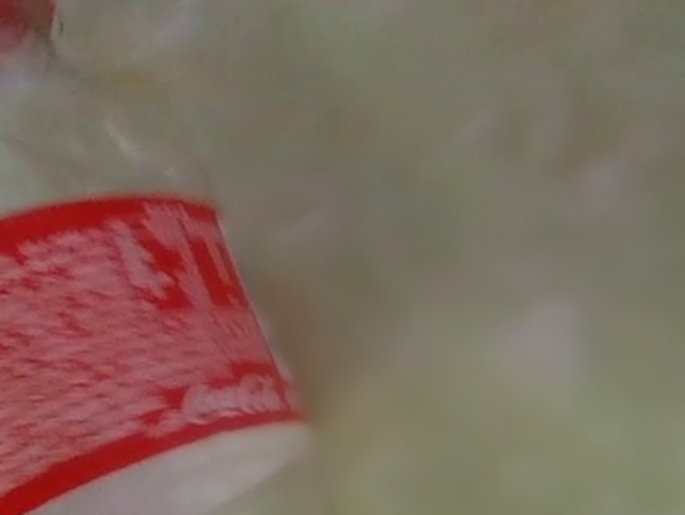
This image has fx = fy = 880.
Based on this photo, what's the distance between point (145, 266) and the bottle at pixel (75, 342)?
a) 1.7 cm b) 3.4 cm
a

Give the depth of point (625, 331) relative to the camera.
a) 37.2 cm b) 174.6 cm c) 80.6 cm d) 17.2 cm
d

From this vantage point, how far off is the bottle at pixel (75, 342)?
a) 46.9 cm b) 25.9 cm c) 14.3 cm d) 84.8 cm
c

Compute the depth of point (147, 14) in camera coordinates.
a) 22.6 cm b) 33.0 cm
a

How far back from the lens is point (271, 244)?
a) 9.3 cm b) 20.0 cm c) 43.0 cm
b

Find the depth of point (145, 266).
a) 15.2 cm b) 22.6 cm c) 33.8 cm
a

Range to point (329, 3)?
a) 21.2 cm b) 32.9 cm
a

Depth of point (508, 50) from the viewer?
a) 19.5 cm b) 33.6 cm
a

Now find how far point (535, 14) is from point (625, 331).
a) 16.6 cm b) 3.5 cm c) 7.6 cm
c

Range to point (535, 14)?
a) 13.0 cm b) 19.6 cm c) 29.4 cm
b

